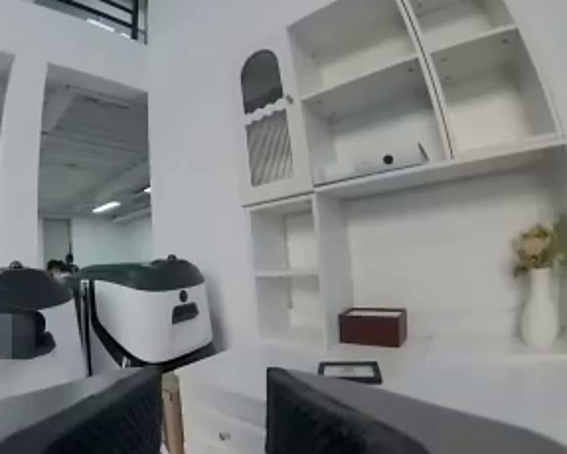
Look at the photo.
pixel (x=210, y=180) range from camera:
154.1 centimeters
pixel (x=261, y=4) depth value:
136.0 centimeters
pixel (x=332, y=399) ↔ pixel (x=275, y=160) distance:
98.2 centimeters
pixel (x=295, y=389) distance from lens:
9.3 centimeters
distance from camera to pixel (x=255, y=435):
59.8 centimeters
pixel (x=332, y=399) depth (from camera):
8.6 centimeters
pixel (x=275, y=160) depth estimate:
102.6 centimeters
